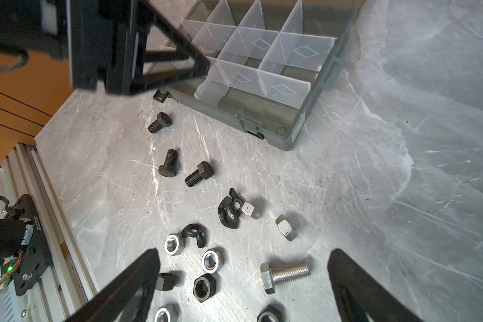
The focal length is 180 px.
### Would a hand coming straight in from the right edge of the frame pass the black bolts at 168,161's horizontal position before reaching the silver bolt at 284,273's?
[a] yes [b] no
b

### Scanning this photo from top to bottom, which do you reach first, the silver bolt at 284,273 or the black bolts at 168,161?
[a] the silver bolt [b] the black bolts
b

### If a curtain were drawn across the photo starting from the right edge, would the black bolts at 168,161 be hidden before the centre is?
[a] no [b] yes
a

